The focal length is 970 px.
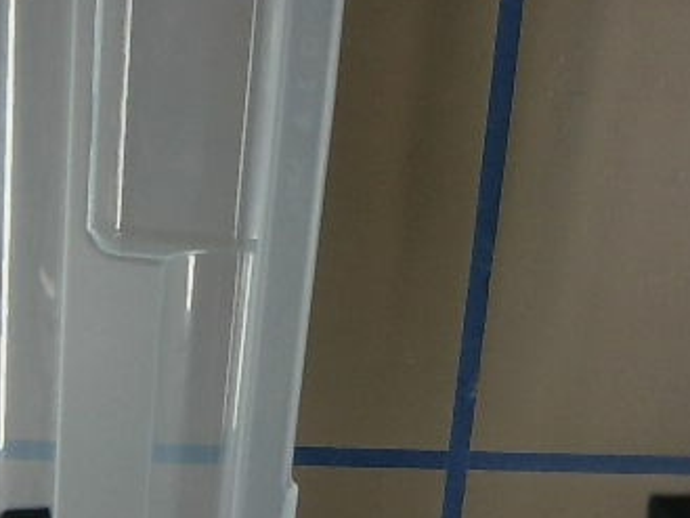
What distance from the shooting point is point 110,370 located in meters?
0.44

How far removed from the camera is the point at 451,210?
1.414 ft

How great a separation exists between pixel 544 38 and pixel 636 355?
6.16 inches

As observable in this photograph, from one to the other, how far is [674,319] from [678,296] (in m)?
0.01

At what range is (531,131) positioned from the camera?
1.384 feet

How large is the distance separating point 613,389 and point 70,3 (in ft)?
0.99

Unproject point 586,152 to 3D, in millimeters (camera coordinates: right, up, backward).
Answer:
(105, 47, -427)

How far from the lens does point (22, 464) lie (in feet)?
1.49

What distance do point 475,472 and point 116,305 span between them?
0.19 metres

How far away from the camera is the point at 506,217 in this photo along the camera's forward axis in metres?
0.43

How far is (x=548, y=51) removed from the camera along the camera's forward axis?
0.41 meters

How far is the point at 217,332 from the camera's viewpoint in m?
0.44

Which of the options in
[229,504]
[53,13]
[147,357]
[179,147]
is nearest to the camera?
[53,13]

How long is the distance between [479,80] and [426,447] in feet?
0.58

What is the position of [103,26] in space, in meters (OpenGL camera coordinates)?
(-0.099, 0.096, -0.387)

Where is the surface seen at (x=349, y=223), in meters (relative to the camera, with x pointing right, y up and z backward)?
(0.002, 0.016, -0.429)

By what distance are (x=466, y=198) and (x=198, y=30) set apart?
0.452ft

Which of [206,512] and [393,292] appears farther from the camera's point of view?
[206,512]

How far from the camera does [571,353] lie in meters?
0.46

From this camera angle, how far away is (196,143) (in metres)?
0.41

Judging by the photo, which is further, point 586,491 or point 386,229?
point 586,491

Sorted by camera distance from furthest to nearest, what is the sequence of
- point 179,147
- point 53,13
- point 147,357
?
1. point 147,357
2. point 179,147
3. point 53,13
